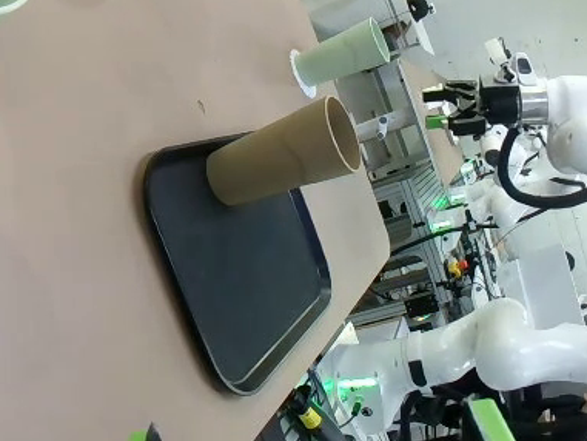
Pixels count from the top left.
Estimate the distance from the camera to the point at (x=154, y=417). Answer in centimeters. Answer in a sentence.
The distance between the camera and the point at (x=154, y=417) comes out to 43.4 cm.
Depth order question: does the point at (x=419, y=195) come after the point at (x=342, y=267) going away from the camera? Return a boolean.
True
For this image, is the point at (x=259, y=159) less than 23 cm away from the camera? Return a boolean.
False
